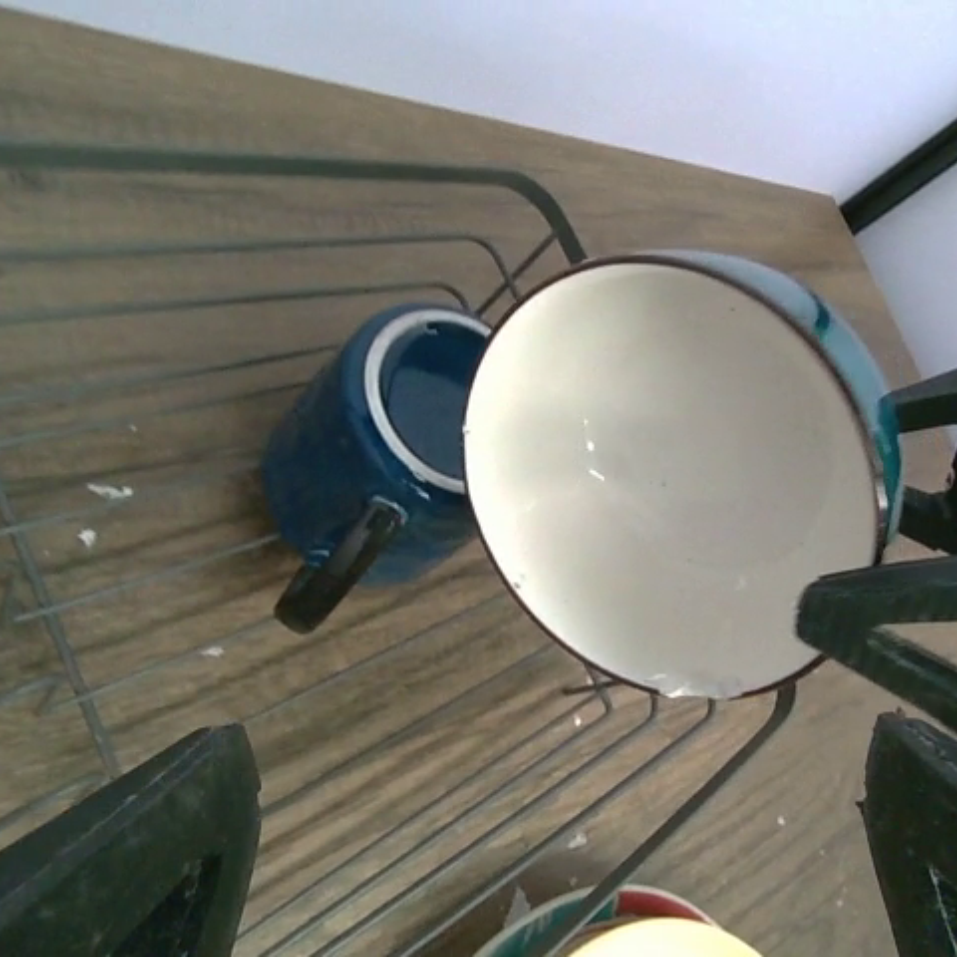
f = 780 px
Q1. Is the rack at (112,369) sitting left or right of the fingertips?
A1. left

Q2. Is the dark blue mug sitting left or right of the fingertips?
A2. left

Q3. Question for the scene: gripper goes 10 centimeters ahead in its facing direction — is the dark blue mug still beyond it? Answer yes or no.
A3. yes

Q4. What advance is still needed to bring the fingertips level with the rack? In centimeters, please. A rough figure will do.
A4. 23 centimeters

